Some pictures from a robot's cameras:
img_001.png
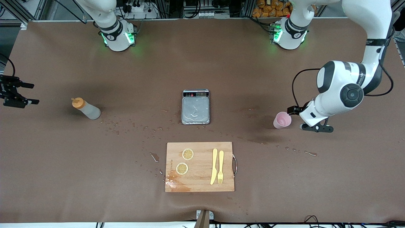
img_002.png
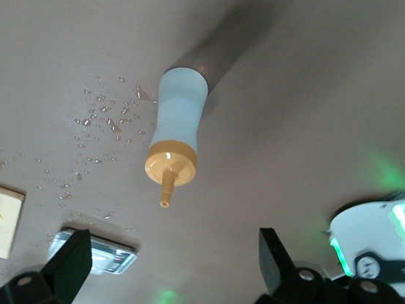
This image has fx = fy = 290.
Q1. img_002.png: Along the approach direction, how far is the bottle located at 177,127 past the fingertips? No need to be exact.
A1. About 156mm.

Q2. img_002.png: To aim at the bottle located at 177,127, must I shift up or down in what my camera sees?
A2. Up.

